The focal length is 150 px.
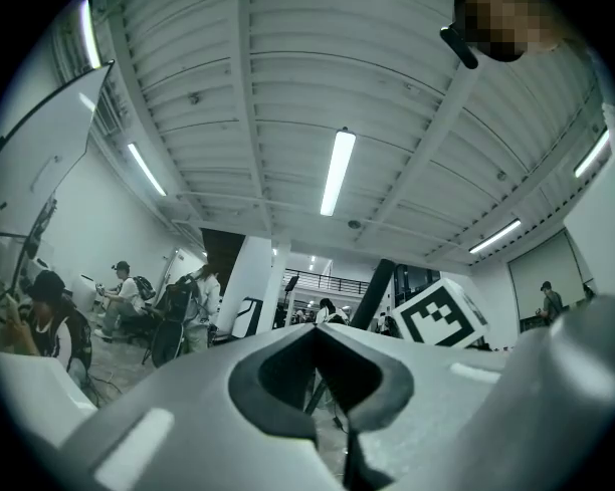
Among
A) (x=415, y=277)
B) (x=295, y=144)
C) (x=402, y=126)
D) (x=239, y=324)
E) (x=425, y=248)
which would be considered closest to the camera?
(x=402, y=126)

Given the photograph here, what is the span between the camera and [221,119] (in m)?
1.344

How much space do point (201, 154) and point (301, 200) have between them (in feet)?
5.562

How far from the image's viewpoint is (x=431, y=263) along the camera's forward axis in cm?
299.3

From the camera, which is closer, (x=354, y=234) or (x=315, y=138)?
(x=315, y=138)

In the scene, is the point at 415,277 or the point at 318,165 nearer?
the point at 318,165

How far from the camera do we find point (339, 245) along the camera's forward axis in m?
2.987

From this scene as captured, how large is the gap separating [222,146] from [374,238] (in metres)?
3.028

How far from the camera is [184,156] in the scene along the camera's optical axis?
1.794m

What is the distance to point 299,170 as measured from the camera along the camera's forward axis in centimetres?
187.1

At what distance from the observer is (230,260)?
3.716 m

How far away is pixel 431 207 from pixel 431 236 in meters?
0.754

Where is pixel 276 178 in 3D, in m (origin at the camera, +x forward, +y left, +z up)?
(2.050, 0.442, 0.965)

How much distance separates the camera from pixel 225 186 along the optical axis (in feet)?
7.582

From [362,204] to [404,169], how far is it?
2.670 ft

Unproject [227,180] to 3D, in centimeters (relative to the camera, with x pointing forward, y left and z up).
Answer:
(219.3, 129.4, 105.6)

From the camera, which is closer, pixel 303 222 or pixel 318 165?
pixel 318 165

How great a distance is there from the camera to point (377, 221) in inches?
87.14

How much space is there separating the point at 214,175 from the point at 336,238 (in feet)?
8.193

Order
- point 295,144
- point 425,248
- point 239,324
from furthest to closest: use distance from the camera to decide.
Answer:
point 425,248
point 239,324
point 295,144

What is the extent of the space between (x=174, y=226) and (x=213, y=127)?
310.0 cm

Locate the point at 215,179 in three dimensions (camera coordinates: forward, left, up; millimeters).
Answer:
(2185, 1522, 1096)

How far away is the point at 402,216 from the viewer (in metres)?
2.216
